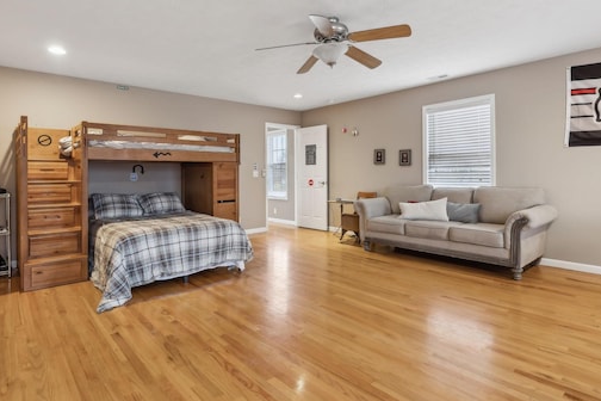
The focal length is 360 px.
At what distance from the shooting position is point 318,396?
1905mm

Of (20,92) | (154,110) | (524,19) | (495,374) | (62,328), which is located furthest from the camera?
(154,110)

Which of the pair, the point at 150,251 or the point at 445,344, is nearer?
the point at 445,344

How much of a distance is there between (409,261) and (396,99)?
2.75 m

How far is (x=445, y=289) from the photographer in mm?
3682

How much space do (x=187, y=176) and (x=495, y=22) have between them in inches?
176

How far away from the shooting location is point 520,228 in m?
3.92

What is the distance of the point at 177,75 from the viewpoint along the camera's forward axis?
4.75 metres

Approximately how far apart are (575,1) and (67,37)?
178 inches

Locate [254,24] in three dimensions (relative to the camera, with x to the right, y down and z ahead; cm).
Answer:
(-42, -160, 317)

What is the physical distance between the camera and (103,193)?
4.91 m

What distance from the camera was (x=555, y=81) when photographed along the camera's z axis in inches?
170

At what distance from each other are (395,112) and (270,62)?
2.61 metres

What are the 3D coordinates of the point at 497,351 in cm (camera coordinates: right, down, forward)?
(128, 98, 242)

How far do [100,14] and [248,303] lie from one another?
2.81m

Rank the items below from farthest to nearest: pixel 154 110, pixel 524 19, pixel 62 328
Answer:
pixel 154 110, pixel 524 19, pixel 62 328

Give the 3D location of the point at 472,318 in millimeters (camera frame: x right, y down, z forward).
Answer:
(1376, 937, 2958)

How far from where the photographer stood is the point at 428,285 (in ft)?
12.4

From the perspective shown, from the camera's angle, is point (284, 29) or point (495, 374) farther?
point (284, 29)

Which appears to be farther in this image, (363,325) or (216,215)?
(216,215)

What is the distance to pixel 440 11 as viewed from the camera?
3.02 metres

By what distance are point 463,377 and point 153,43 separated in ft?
12.8

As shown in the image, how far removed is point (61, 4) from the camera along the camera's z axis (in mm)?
2707
